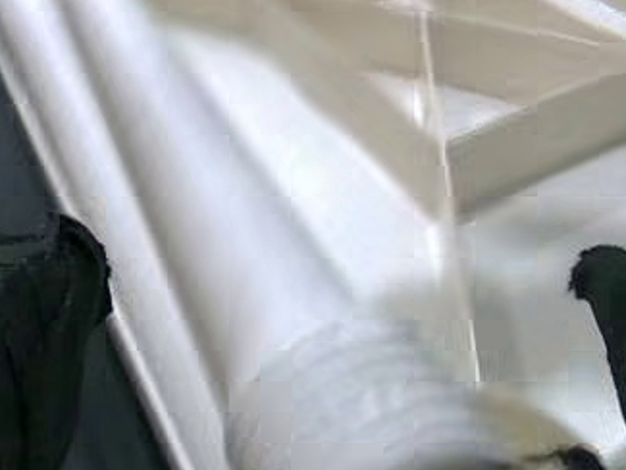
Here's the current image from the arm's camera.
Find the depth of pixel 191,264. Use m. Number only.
0.191
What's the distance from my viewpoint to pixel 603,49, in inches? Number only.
11.8
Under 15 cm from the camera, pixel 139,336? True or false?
false
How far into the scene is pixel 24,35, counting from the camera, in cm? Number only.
31.9
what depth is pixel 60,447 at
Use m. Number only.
0.088
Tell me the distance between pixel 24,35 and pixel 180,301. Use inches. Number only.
7.1
